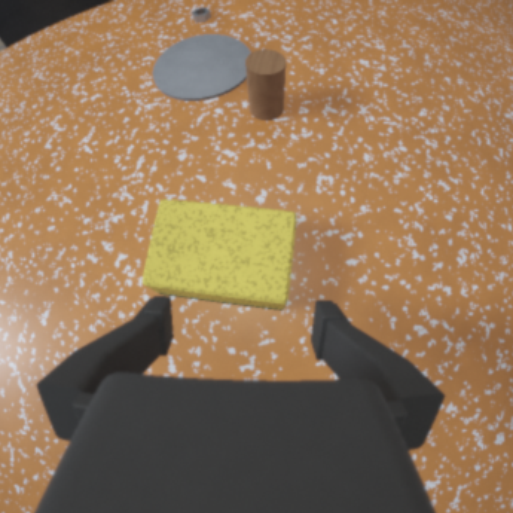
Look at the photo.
**Question:** Relative to the hand, does the coaster at column 201, row 67 fall on the left or right?
**Answer:** Confirmed: left.

**Question:** Vertical misalignment, gripper frame, to the cylinder at column 265, row 84: how much and which way?
**Answer:** Target offset 0.125 m up.

**Question:** With depth held fixed, what translation aligns the gripper with the sponge at column 222, row 253?
**Answer:** 0.014 m to the left and 0.007 m up should do it.

**Question:** To center the gripper on the cylinder at column 265, row 84, go left or right?
**Answer:** Right, no doubt.

**Question:** After a 0.2 m push forward along its pointing axis, is the end effector still shy of the cylinder at column 265, row 84? (Y/N)
**Answer:** N

**Question:** In image terms, is the nut at column 201, row 15 left of the end effector? (Y/N)
**Answer:** Y

**Question:** How far left or right should I steer the arm to line up with the spot at pixel column 66, row 344?
**Answer:** I'd say 0.142 m to the left.

**Question:** If the end effector travels 0.52 m straight along where it's pointed, does it stop short of the nut at column 201, row 15? (Y/N)
**Answer:** N

